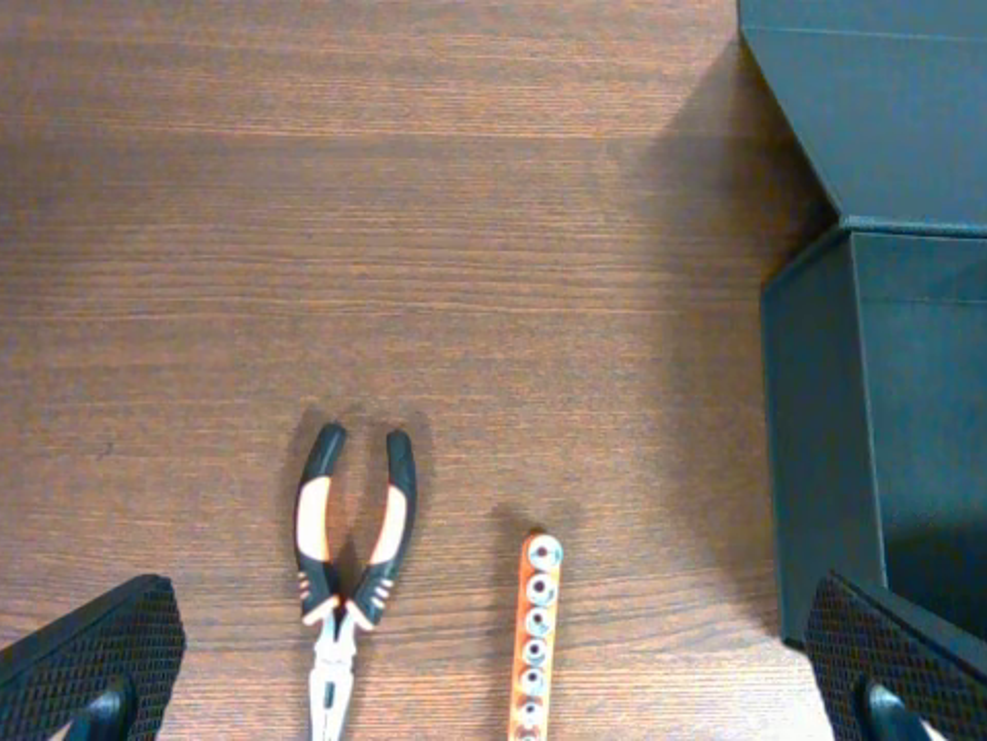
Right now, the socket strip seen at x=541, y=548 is 8.7 in from the gripper tips.
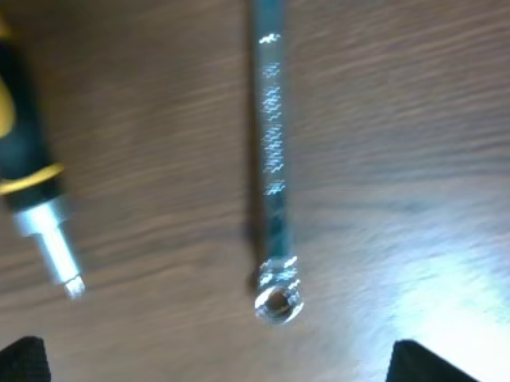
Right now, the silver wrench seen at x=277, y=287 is 4.0 in from the gripper tips.
